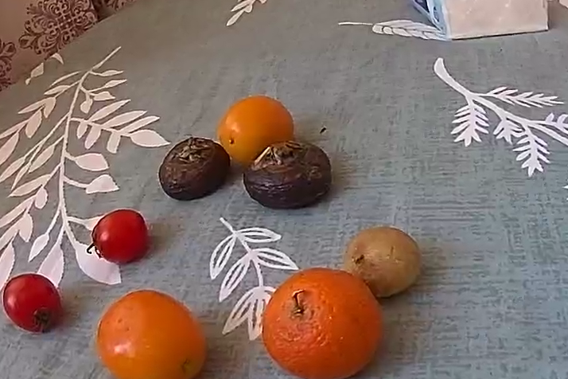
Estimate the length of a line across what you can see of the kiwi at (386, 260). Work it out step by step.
Actual size ~ 2.8 cm
Endpoints: (356, 234), (414, 285)
Size in the image = sqrt((414 - 356)**2 + (285 - 234)**2) = 77 px
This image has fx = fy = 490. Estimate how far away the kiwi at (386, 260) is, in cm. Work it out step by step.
Depth = focal length * actual size / size in the image = 490 * 2.8 / 77 = 17.8 cm
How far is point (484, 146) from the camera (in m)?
0.246
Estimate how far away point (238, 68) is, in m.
0.360
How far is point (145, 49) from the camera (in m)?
0.437
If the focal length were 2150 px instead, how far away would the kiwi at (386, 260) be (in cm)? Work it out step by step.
Depth = focal length * actual size / size in the image = 2150 * 2.8 / 77 = 78.2 cm
